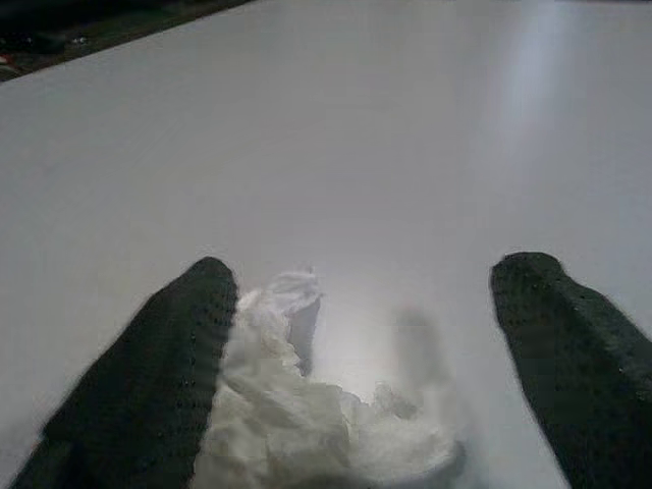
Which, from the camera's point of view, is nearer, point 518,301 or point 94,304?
point 518,301

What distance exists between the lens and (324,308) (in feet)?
0.500

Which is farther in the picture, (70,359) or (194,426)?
(70,359)

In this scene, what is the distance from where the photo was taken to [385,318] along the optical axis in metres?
0.148

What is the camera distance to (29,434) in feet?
0.390

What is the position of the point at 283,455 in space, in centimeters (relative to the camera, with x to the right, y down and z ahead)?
(-1.1, 4.9, 9.6)

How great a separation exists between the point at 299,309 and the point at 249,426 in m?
0.055

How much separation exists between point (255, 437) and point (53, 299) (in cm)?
11.2

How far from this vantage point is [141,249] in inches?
7.20

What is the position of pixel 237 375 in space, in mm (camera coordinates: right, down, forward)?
(-25, 34, 108)

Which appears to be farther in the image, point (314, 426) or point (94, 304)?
point (94, 304)

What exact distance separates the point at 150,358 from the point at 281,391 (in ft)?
0.156

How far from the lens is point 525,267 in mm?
87

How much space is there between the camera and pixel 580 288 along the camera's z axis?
0.077 metres

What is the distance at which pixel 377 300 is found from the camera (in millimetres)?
155

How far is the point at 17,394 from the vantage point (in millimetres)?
129
